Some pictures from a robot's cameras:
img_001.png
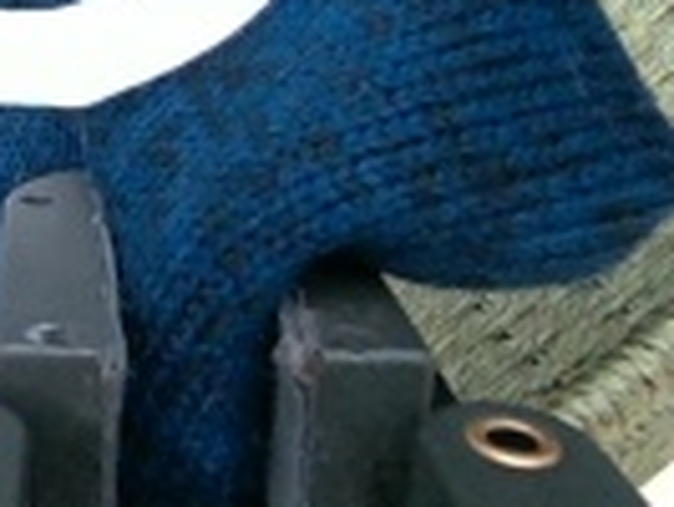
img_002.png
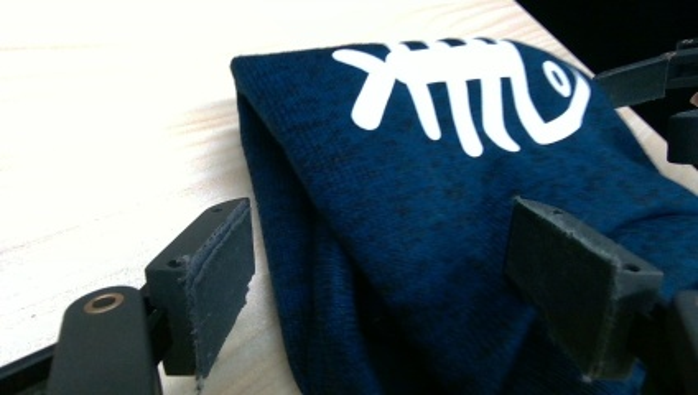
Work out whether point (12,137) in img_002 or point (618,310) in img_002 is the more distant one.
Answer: point (12,137) in img_002
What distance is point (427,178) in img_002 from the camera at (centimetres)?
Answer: 11 cm
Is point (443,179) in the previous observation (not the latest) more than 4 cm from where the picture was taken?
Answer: yes
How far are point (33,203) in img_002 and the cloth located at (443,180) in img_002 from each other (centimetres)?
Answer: 13 cm
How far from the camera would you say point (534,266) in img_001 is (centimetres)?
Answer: 9 cm
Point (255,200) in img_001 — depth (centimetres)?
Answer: 8 cm
